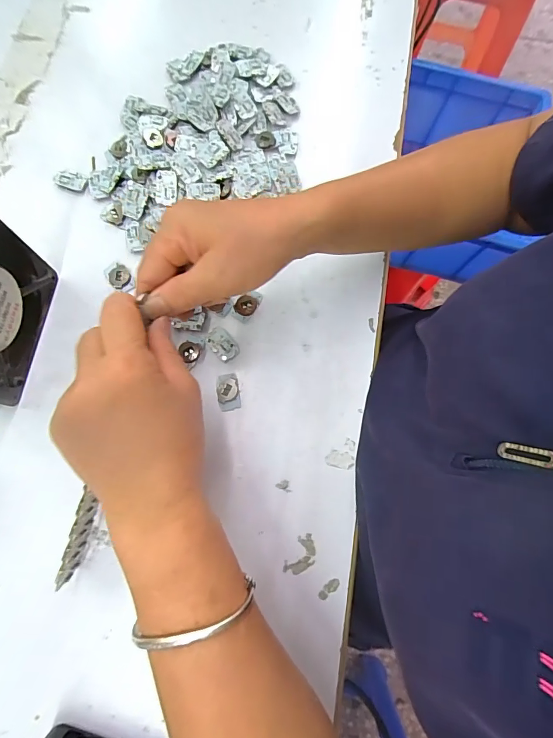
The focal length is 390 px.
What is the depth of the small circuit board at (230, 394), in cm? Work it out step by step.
Endpoints: (225, 374), (231, 410)
True size ≈ 3.0 cm
Size in pixels = √((231 − 225)² + (410 − 374)²) = 36 px
Depth = focal length × true size / size in pixels = 390 × 3.0 / 36 = 32.5 cm
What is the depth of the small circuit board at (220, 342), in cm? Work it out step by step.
Endpoints: (210, 331), (234, 358)
True size ≈ 3.1 cm
Size in pixels = √((234 − 210)² + (358 − 331)²) = 36 px
Depth = focal length × true size / size in pixels = 390 × 3.1 / 36 = 33.6 cm
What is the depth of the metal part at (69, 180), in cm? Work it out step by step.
Endpoints: (54, 176), (86, 187)
True size ≈ 3.1 cm
Size in pixels = √((86 − 54)² + (187 − 176)²) = 34 px
Depth = focal length × true size / size in pixels = 390 × 3.1 / 34 = 35.6 cm
